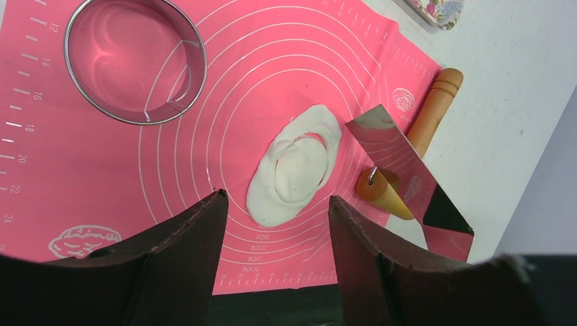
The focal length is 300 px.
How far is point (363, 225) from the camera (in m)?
0.101
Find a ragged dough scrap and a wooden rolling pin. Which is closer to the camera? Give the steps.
Ragged dough scrap: at (295, 168), depth ≈ 27.9 cm
Wooden rolling pin: at (375, 193), depth ≈ 31.6 cm
Comparison: 27.9 < 31.6
Closer: ragged dough scrap
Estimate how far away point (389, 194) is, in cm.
31.7
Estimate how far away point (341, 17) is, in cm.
25.9
